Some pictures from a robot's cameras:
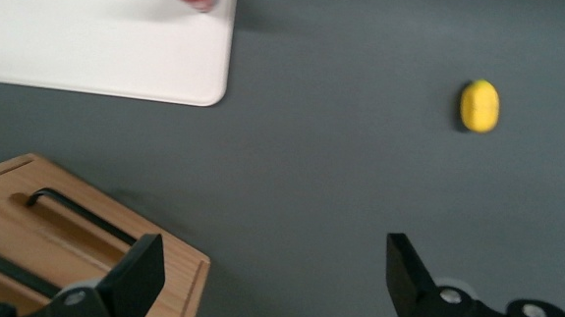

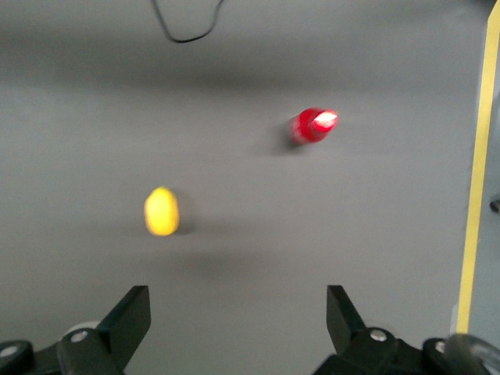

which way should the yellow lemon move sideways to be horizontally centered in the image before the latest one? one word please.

left

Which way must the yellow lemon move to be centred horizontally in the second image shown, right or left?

right

